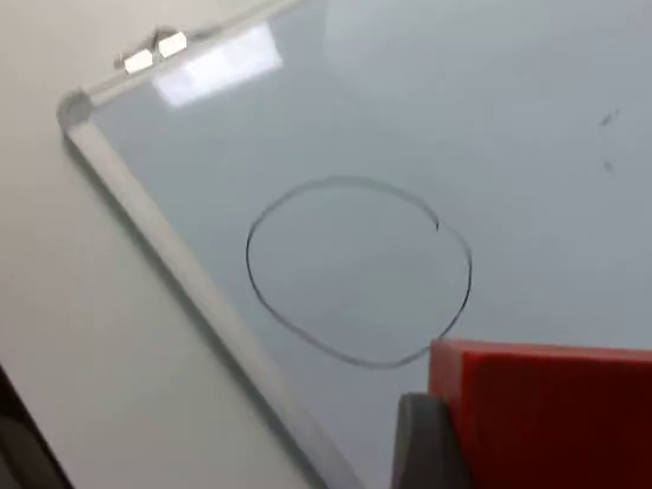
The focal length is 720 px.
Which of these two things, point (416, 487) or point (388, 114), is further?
point (388, 114)

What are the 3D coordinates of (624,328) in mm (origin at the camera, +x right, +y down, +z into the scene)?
(176, 50, 432)

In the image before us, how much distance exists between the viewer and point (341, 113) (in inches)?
18.95

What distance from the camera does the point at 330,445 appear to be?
0.40 meters

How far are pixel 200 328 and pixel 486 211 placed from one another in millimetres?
191

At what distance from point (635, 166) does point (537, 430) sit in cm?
40.9

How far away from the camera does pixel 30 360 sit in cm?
40.9

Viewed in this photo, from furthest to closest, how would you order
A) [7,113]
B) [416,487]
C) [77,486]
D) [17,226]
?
1. [7,113]
2. [17,226]
3. [77,486]
4. [416,487]

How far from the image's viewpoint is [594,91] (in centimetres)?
49.9

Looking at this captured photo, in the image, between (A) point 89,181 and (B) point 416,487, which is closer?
(B) point 416,487

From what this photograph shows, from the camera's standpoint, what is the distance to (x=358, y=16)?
515mm

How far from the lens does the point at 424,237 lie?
17.63 inches

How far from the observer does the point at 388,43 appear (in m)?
0.51

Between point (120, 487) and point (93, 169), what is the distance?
0.20 meters

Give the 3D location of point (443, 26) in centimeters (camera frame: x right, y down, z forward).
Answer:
(8.3, -15.4, 51.5)

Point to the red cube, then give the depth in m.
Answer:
[571,421], 0.113 m

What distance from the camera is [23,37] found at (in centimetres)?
49.5

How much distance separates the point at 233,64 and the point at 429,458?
43.4 centimetres
